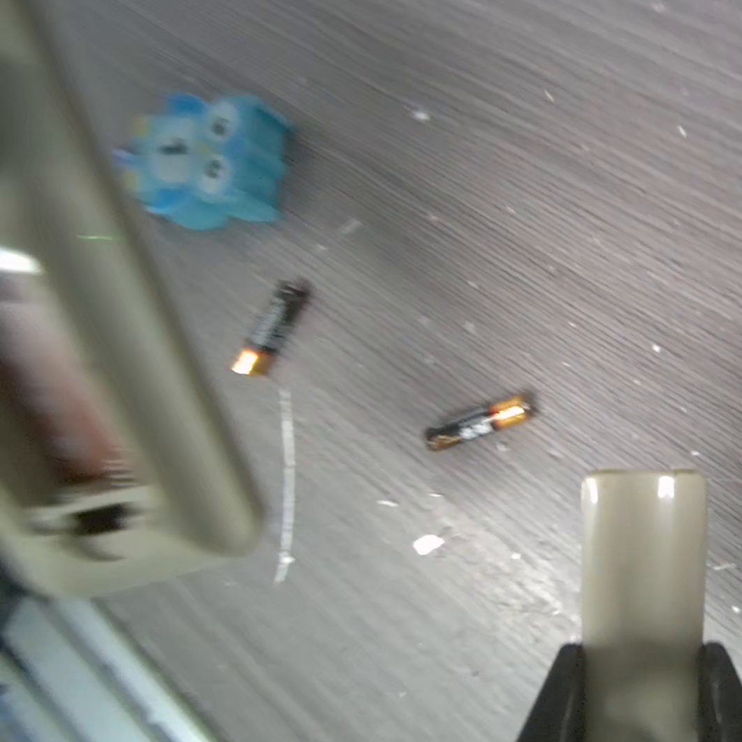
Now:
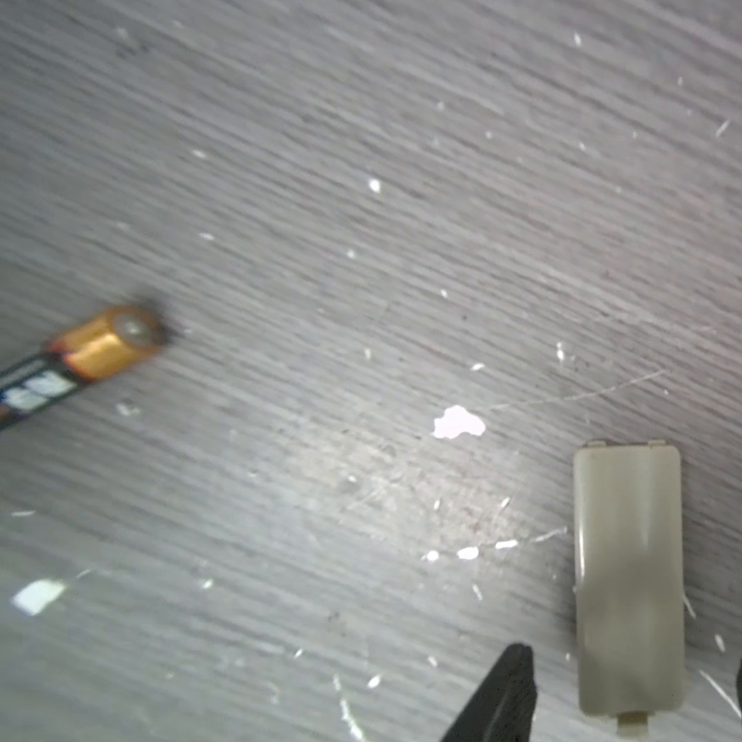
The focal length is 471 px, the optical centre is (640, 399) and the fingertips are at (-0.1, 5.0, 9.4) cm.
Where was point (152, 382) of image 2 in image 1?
[519, 435]
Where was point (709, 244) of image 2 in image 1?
out of view
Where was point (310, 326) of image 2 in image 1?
[607, 417]
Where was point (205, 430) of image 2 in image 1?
[538, 465]
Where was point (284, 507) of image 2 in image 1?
[569, 518]
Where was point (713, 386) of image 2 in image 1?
out of view
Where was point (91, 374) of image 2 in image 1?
[501, 425]
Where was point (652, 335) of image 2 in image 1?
out of view
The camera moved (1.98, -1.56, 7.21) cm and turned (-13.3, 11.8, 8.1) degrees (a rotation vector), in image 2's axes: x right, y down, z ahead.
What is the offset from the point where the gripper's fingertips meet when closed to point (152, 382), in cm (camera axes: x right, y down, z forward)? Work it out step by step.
Match in image 1: (519, 435)
Lens distortion: small
With the camera's turn undone = (519, 435) rotated by (13.3, -11.8, -8.1) degrees = (406, 349)
Parallax in x = 406 - 152 = 254 px
Pixels from centre = 406 - 640 = -234 px
Depth = (focal length · move right - pixels from centre · move ahead) / parallax = (471 · 1.98 - (-234) · 7.21) / 254 = (932.58 - (-1687.14)) / 254 = 2619.72 / 254 = 10.3 cm
Right of the camera = (x - centre x) · depth / focal length = (152 - 640) · 10.3 / 471 = -10.7 cm
Down from the camera = (y - centre y) · depth / focal length = (382 - 399) · 10.3 / 471 = -0.4 cm
From the fingertips = (right, down, depth) - fingertips = (-10.7, -0.4, 10.3) - (-0.1, 5.0, 9.4) = (-10.6, -5.4, 0.9) cm
Between the fingers? no
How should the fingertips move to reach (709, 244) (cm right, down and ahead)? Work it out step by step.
Match in image 1: out of view, so can't triangulate
Depth ≈ 10.1 cm
Right of the camera ≈ 1.5 cm
Down from the camera ≈ -3.1 cm
From the fingertips = (right, down, depth) - fingertips = (1.5, -3.1, 10.1) - (-0.1, 5.0, 9.4) = (1.6, -8.1, 0.7) cm
Between the fingers? no
